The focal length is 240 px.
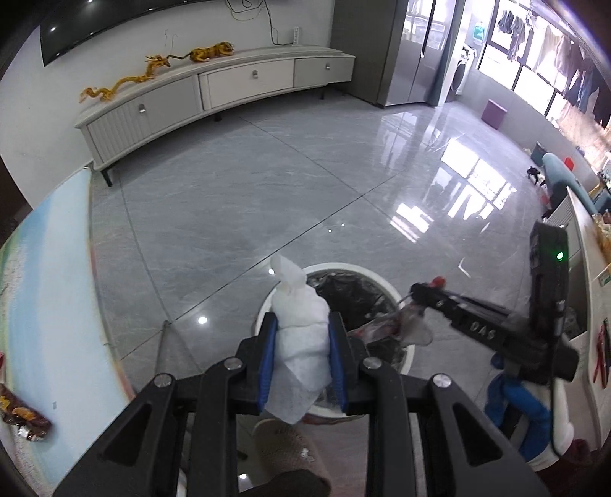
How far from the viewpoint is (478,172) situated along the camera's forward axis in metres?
1.176

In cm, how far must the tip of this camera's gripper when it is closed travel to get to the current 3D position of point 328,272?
25.9

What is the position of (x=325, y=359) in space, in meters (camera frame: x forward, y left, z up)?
(0.100, -0.011, -0.046)

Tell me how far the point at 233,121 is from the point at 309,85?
59.1 cm

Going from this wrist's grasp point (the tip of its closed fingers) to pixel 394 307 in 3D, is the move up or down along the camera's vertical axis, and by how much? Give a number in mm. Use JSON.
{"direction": "down", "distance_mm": 49}

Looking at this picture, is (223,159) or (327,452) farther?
(223,159)

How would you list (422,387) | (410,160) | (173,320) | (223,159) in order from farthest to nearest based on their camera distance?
(410,160) > (223,159) > (173,320) > (422,387)

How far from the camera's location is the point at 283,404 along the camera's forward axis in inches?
3.58

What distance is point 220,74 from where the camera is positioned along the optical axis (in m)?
0.870

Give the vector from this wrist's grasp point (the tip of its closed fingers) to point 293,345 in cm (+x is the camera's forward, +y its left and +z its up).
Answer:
(-3.0, 0.4, -0.5)

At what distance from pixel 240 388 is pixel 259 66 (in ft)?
4.708

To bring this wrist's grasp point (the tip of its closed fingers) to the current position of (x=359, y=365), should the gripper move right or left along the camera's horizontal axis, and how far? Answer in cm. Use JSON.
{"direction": "right", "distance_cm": 2.1}

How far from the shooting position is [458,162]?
47.12 inches

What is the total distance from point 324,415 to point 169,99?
4.212 ft

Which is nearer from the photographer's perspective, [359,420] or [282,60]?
[359,420]

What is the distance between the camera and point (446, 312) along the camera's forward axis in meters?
0.158

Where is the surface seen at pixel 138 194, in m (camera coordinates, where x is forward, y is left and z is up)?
(0.828, 0.725, 0.279)

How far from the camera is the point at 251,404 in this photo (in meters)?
0.062

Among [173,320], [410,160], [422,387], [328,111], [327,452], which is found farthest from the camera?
[328,111]

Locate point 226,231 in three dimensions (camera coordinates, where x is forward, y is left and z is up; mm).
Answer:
(749, 253, 86)

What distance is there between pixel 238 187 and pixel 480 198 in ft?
4.150

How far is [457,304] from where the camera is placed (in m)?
0.148

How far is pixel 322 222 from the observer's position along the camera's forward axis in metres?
0.794

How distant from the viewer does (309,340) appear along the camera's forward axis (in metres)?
0.101

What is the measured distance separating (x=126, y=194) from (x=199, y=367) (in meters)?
0.850

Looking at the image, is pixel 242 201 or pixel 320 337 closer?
pixel 320 337

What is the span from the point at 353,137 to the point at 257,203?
722 millimetres
